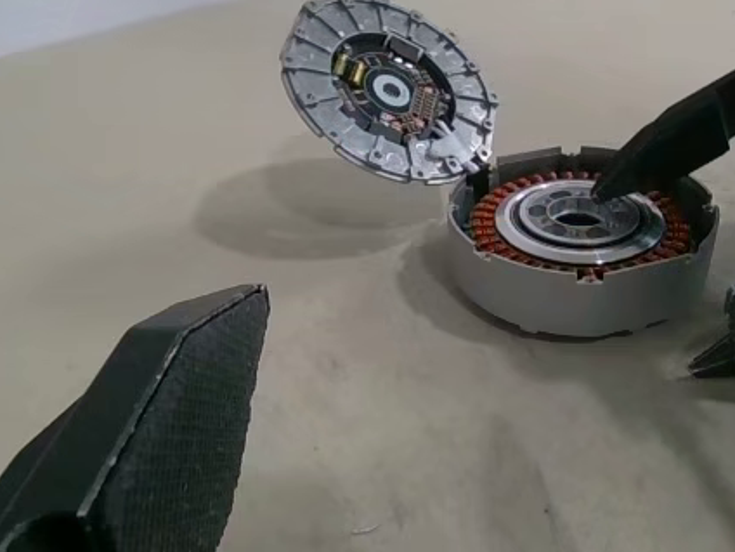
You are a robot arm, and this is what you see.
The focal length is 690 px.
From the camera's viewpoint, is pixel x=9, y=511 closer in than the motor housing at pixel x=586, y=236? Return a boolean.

True

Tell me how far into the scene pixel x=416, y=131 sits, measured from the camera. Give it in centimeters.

26.3 centimeters

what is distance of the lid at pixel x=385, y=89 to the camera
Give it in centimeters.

26.6 centimeters

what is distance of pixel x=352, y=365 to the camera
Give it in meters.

0.223 meters

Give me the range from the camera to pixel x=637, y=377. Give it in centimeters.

20.0 centimeters

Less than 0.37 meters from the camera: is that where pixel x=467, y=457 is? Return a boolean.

True

